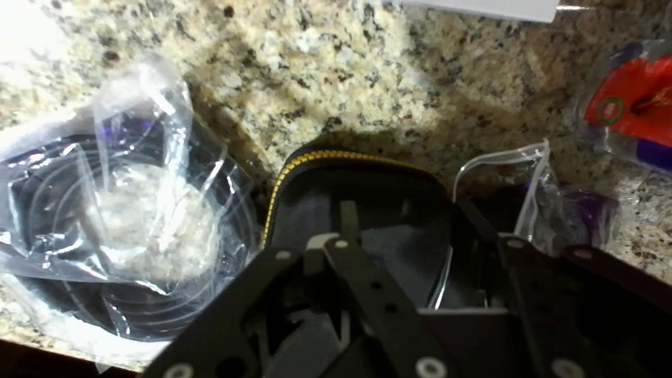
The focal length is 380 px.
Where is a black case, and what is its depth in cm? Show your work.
Location: (355, 187)
Edge pixels: (276, 183), (449, 249)
Apparent size = sqrt((449 - 276)^2 + (249 - 183)^2) = 185 px
Actual size: about 9.6 cm
Depth = focal length * actual size / apparent size = 380 * 9.6 / 185 = 19.7 cm
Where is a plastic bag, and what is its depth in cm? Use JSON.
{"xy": [129, 229], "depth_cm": 21.8}
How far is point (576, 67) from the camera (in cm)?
23.7
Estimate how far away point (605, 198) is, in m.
0.268
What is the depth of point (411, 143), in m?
0.237
